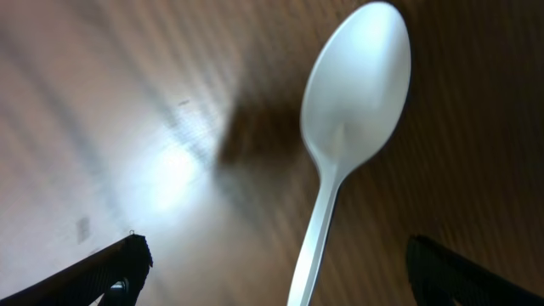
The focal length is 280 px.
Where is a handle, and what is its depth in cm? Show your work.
Location: (307, 270)
Opposite edges: (304, 239), (325, 244)
Apparent size = √((325 − 304)² + (244 − 239)²) = 22 px
Real size ≈ 1.1 cm
Depth = focal length × real size ÷ apparent size = 280 × 1.1 ÷ 22 = 14.0 cm
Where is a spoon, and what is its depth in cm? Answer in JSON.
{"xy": [355, 93], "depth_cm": 10.3}
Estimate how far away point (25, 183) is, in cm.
13.5
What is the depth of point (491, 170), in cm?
12.0
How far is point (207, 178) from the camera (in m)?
0.13
